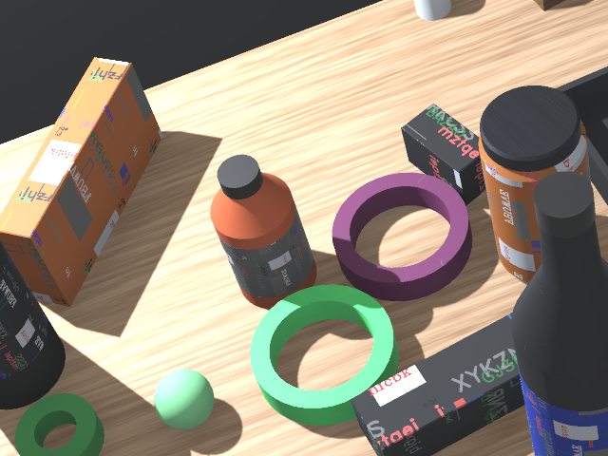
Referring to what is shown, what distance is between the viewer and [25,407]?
112.6cm

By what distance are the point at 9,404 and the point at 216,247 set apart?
0.20 m

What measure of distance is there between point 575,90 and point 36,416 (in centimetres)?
47.4

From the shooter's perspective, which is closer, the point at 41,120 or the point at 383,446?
the point at 383,446

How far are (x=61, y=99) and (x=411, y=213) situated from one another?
61.0 cm

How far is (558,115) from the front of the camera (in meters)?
1.00

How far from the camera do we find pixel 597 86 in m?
1.17

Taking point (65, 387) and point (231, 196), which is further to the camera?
point (65, 387)

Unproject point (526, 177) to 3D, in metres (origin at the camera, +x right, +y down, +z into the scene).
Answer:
(0.147, -0.034, 0.997)

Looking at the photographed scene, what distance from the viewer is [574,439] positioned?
884mm

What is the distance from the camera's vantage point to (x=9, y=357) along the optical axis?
3.549 feet

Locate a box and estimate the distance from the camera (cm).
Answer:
[80,181], 115.5 cm

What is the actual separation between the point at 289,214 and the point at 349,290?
75 millimetres

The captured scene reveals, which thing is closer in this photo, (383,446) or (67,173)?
(383,446)

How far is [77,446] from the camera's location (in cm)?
107.3

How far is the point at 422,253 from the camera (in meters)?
1.14

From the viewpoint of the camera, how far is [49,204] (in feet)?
3.68

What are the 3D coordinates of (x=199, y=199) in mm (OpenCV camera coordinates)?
(-84, -23, 1215)
